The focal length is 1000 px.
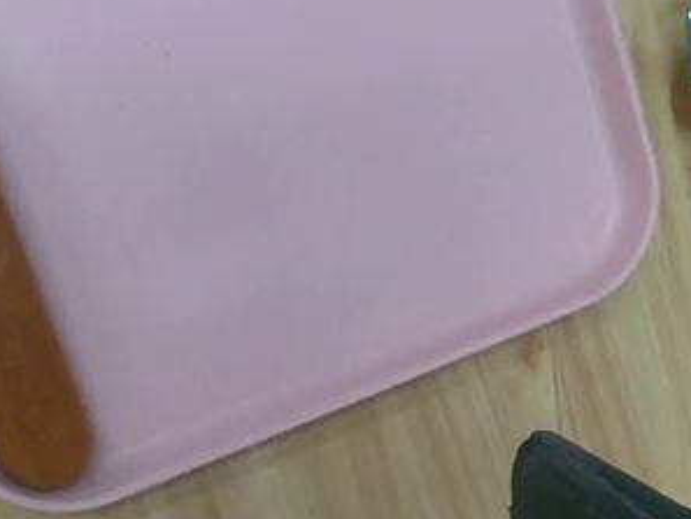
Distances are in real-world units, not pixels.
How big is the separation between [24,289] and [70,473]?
0.05 m

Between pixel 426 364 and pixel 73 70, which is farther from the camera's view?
pixel 426 364

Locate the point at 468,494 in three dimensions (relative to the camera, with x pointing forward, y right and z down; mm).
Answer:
(309, 37, 73)

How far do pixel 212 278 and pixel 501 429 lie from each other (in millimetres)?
103

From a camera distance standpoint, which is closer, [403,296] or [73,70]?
[73,70]

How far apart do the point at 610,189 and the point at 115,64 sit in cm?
15.6

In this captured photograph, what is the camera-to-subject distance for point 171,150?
274 mm

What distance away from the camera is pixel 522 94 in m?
0.31

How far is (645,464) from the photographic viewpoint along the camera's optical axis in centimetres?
33.1

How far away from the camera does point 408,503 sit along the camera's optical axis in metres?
0.30

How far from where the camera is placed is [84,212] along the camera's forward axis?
10.49 inches

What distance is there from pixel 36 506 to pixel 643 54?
229 millimetres

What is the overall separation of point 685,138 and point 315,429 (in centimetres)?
15.3

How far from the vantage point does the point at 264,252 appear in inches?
11.18

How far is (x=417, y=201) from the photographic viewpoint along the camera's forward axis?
0.983 ft

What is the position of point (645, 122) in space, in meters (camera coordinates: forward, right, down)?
(0.319, 0.091, -0.041)

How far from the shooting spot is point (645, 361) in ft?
1.08

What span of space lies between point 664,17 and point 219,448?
194mm

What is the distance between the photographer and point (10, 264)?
0.24 metres

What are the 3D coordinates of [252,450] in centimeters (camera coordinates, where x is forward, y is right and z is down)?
(28.4, -2.7, 5.5)
